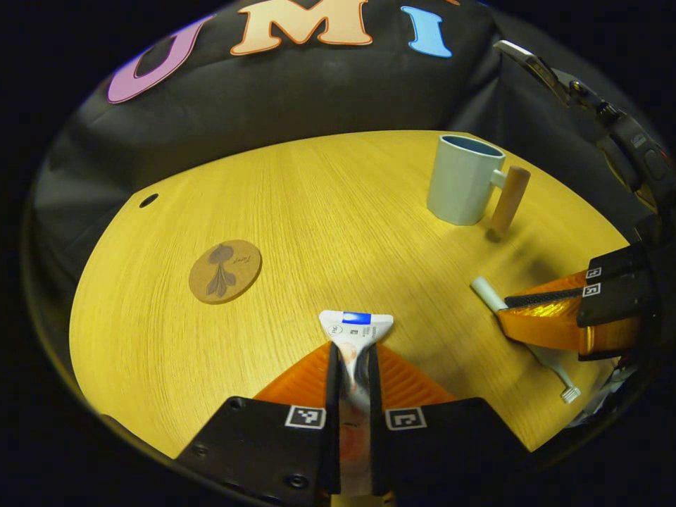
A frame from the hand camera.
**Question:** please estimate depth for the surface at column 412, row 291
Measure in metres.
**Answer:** It's about 0.176 metres away.

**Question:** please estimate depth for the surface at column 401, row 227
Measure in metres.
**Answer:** It's about 0.234 metres away.

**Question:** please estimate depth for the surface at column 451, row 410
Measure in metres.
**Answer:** It's about 0.056 metres away.

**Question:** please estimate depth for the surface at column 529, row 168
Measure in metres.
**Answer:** It's about 0.371 metres away.

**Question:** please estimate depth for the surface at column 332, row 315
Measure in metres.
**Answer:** It's about 0.155 metres away.

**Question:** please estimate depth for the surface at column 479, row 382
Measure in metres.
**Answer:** It's about 0.112 metres away.

